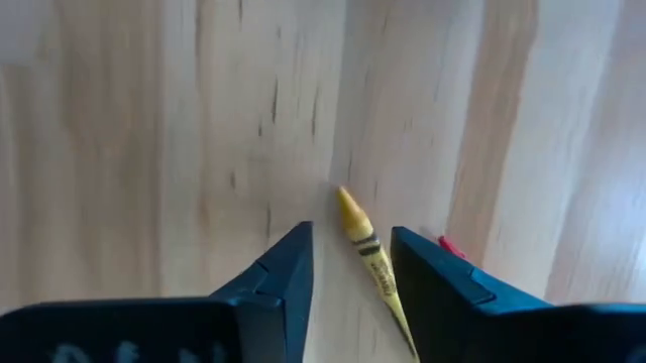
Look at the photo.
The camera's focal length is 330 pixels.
Estimate how far from the lens the spot at pixel 348,96 is. (in inches)
4.3
Quick one: depth of the spot at pixel 114,194? (in inches)
4.4
Estimate the real-world distance between the spot at pixel 84,134 and the spot at pixel 348,96. (in inches)
3.5
